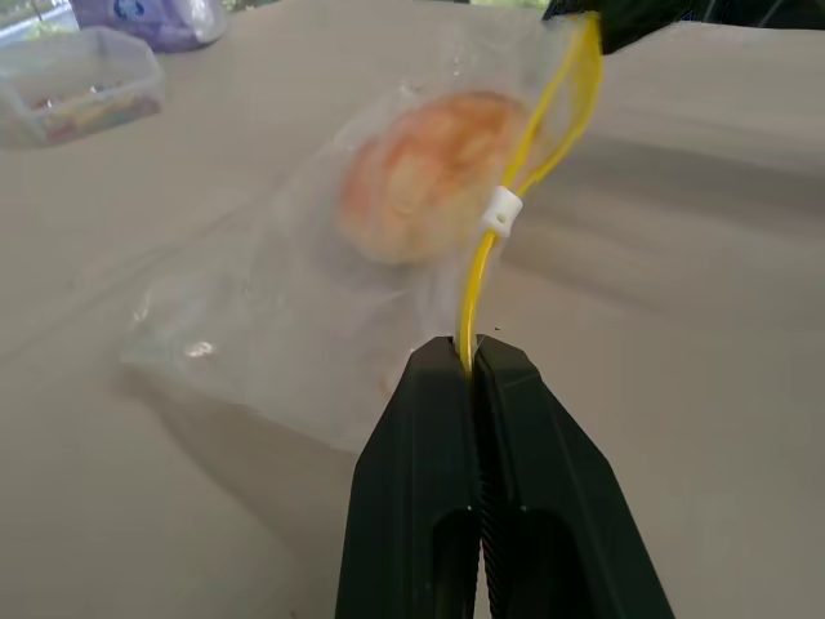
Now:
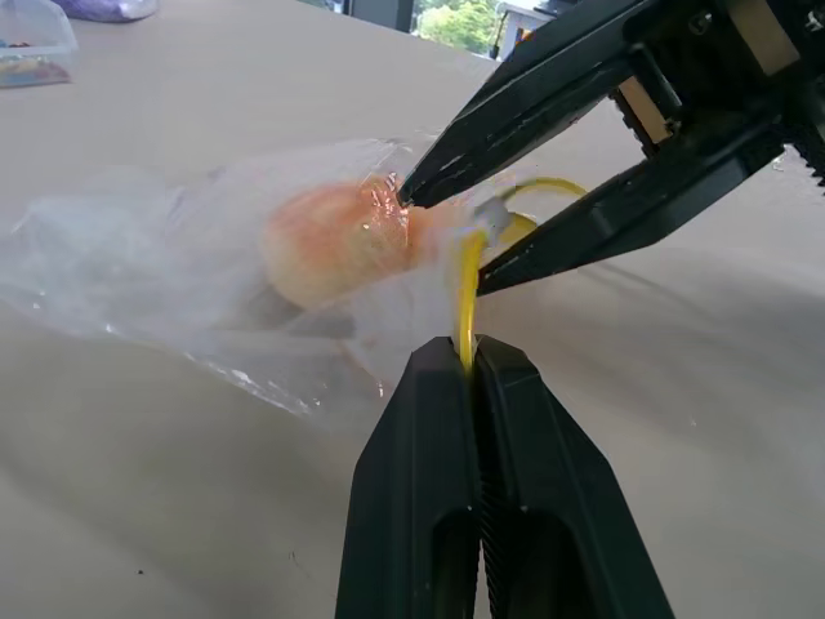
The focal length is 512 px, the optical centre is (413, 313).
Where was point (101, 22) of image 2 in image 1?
[181, 51]
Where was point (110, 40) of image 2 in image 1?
[190, 66]
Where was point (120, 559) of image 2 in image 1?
[265, 584]
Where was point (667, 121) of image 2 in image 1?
out of view
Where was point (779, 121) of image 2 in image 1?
out of view
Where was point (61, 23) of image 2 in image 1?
[147, 58]
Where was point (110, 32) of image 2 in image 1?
[190, 59]
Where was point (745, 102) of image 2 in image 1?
out of view
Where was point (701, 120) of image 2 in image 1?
out of view
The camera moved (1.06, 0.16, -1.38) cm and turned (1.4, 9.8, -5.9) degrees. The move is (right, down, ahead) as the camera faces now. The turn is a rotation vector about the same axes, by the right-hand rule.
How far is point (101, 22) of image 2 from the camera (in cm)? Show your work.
Same point in image 1: (181, 51)
Lens distortion: small
With the camera's turn undone = (181, 51) rotated by (-1.4, -9.8, 5.9) degrees = (101, 14)
Shift in y = 14 - 22 = -8 px, too small to triangulate
Depth by eye: about 44.9 cm
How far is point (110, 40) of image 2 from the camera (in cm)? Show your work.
Same point in image 1: (190, 66)
Lens distortion: small
With the camera's turn undone = (190, 66) rotated by (-1.4, -9.8, 5.9) degrees = (110, 32)
Shift in y = 32 - 40 = -8 px, too small to triangulate
Depth by eye: about 41.6 cm
